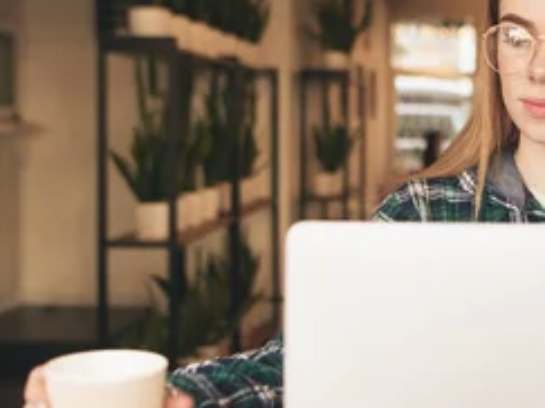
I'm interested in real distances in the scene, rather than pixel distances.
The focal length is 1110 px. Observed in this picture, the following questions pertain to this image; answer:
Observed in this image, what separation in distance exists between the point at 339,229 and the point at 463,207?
0.71 m

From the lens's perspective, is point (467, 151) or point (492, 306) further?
point (467, 151)

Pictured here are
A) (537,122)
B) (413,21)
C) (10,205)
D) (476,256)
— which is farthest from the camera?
(413,21)

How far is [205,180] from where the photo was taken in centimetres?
451

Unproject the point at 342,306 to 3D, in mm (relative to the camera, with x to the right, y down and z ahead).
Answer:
(48, 70, 762)

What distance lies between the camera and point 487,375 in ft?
2.46

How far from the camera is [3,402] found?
4.46m

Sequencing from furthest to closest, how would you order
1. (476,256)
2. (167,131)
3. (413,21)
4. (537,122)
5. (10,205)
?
(413,21) → (10,205) → (167,131) → (537,122) → (476,256)

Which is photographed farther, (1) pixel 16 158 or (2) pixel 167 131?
(1) pixel 16 158

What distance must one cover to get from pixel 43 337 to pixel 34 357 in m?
0.13

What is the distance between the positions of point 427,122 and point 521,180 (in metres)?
8.05

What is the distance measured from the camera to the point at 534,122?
1239 millimetres

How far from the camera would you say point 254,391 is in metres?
1.14

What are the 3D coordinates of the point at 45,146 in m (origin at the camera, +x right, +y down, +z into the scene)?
(-1.15, -0.30, 5.92)

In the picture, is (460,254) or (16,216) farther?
(16,216)

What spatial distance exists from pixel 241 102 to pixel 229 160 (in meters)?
0.26

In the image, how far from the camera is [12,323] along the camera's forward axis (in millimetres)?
5374

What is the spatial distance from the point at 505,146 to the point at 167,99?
2.59 metres

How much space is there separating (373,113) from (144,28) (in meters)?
5.06

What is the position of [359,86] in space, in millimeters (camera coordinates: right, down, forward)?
(546, -735, 6906)

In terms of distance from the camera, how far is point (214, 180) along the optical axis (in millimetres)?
4584

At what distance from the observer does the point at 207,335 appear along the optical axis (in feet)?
15.1

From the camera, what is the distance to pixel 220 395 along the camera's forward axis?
1.11 meters
